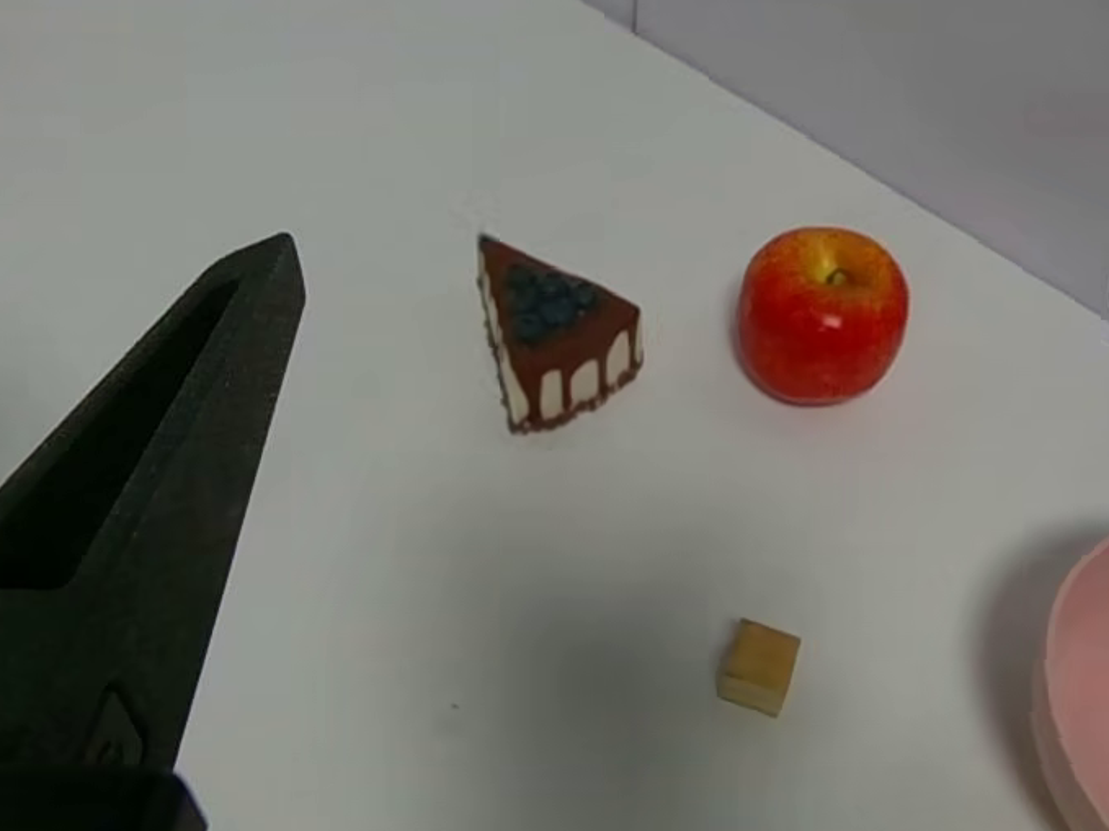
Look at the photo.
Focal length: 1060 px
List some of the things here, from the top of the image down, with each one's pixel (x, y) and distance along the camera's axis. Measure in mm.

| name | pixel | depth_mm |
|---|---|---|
| red apple | [822, 312] | 459 |
| chocolate cake slice | [561, 342] | 467 |
| wooden cube | [757, 673] | 395 |

